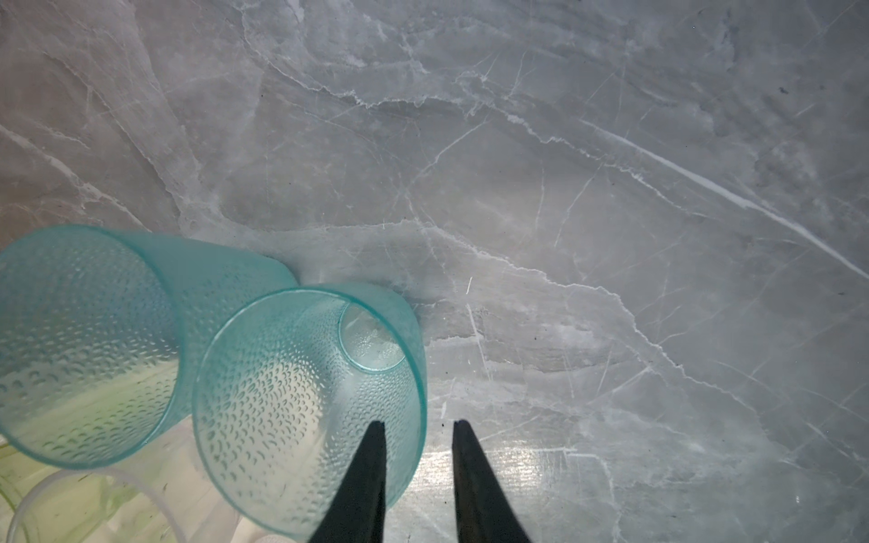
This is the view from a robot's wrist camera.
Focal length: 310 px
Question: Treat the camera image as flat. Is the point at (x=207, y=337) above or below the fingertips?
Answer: In the camera image, the point at (x=207, y=337) is above the fingertips.

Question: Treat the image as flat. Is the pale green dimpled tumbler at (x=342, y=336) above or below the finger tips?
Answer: The pale green dimpled tumbler at (x=342, y=336) appears above the finger tips in the image.

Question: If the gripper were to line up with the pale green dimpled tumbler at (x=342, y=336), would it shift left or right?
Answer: Left!

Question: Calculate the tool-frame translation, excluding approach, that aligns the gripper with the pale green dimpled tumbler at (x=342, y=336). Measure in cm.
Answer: The gripper should go 5.6 centimeters to the left and 5.3 centimeters down.

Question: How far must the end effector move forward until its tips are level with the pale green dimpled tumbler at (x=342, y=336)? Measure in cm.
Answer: 11.0 centimeters along the approach axis.

